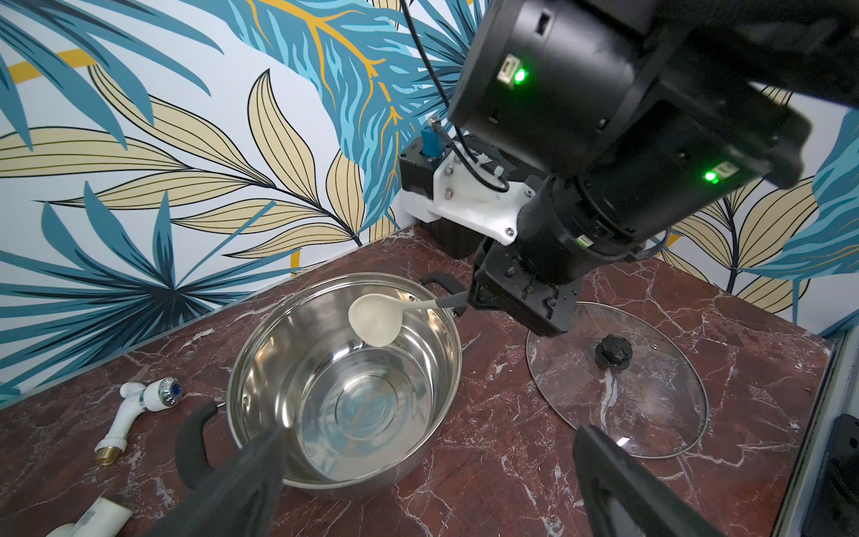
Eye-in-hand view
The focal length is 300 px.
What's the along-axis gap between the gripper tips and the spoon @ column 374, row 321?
285 millimetres
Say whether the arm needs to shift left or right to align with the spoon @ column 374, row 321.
Left
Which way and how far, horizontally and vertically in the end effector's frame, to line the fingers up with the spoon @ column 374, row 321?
Left by 76 millimetres / down by 167 millimetres
